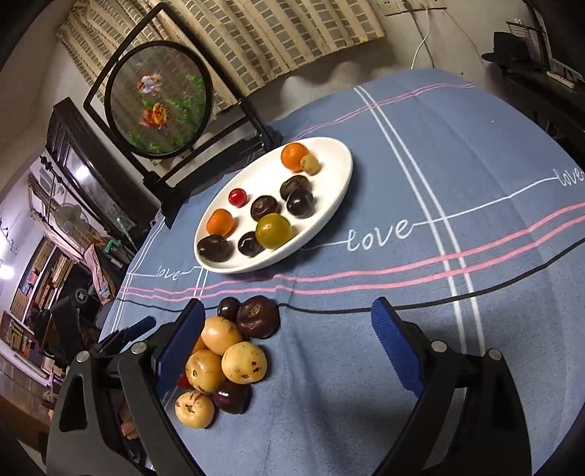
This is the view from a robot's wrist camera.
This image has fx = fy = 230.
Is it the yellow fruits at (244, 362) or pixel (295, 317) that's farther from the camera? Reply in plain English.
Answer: Of the yellow fruits at (244, 362) and pixel (295, 317), the one sitting further away is pixel (295, 317).
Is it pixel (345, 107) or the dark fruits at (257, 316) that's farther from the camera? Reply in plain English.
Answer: Of pixel (345, 107) and the dark fruits at (257, 316), the one sitting further away is pixel (345, 107).
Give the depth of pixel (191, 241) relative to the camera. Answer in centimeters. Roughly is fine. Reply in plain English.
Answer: Pixel (191, 241) is at a depth of 40cm.
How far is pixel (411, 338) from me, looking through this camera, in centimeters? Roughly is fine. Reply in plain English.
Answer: The range from the camera to pixel (411, 338) is 7cm.
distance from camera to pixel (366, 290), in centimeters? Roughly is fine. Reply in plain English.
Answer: From the viewpoint of this photo, pixel (366, 290) is 17cm away.
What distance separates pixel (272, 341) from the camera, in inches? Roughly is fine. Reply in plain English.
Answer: From the viewpoint of this photo, pixel (272, 341) is 7in away.
